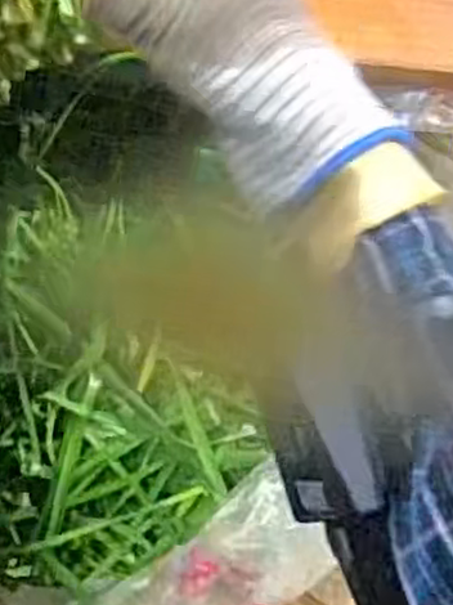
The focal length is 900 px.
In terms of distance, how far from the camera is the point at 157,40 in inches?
12.25

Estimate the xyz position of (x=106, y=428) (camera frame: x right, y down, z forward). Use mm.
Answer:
(-76, 78, 580)

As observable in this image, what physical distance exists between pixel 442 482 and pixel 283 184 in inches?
4.63

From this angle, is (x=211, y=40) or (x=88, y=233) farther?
(x=88, y=233)

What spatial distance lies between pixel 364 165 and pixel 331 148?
1.4 centimetres

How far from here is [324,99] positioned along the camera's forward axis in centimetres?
31.9

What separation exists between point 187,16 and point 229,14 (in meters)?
0.015

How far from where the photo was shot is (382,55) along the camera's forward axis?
480 mm

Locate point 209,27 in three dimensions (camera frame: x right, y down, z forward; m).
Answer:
(-0.006, -0.099, 0.315)

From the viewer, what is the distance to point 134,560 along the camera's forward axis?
587mm

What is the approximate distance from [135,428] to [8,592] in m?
0.125

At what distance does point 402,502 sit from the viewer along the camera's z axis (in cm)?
29.4

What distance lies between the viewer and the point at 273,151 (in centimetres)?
32.7

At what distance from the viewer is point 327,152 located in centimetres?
31.8

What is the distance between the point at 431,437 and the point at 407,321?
39 mm

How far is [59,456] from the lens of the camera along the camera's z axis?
0.584 m

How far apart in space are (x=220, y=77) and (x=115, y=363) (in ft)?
0.921

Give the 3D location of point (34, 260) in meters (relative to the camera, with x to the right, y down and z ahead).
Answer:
(-0.129, -0.029, 0.603)

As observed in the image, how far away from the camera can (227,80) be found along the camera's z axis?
31.7cm
